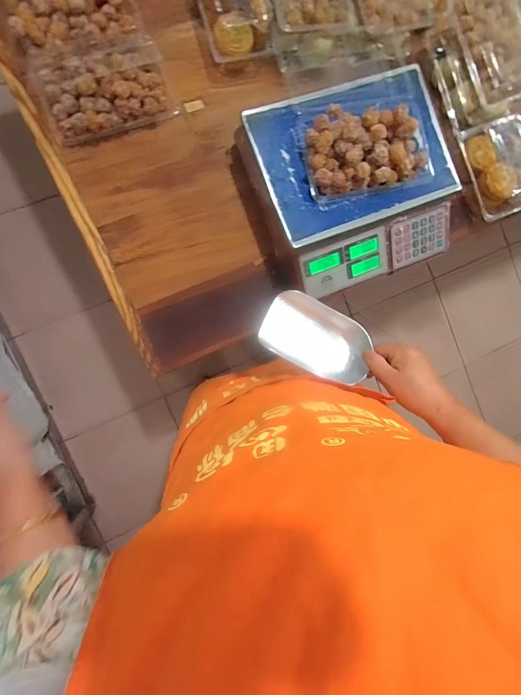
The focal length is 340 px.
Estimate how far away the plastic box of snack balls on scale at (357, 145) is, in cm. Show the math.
Endpoints: (303, 152), (426, 152)
Actual size ≈ 19.4 cm
Apparent size = 426 - 303 = 123 px
Depth = focal length · actual size / apparent size = 340 · 19.4 / 123 = 53.6 cm
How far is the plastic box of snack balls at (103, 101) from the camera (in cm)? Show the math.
Endpoints: (41, 107), (162, 70)
Actual size ≈ 21.1 cm
Apparent size = √((162 - 41)² + (107 - 70)²) = 127 px
Depth = focal length · actual size / apparent size = 340 · 21.1 / 127 = 56.5 cm
